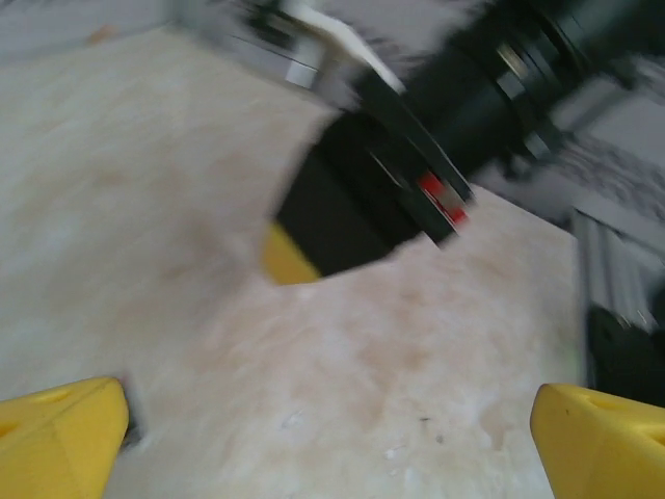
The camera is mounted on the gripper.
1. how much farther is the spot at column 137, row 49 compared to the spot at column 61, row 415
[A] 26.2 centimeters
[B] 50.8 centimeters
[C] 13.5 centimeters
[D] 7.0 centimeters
[B]
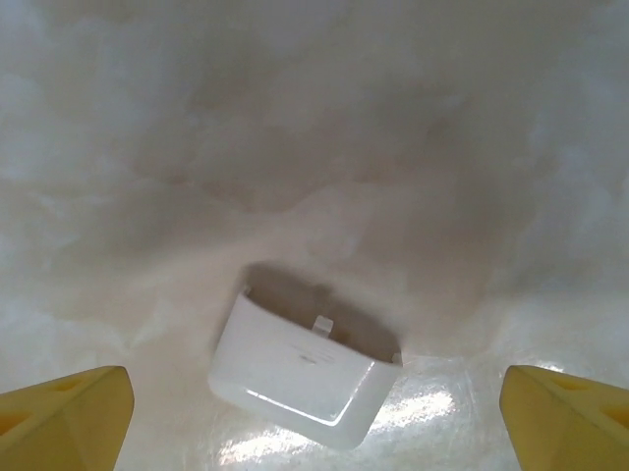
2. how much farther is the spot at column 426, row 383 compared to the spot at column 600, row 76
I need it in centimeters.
2.1 centimeters
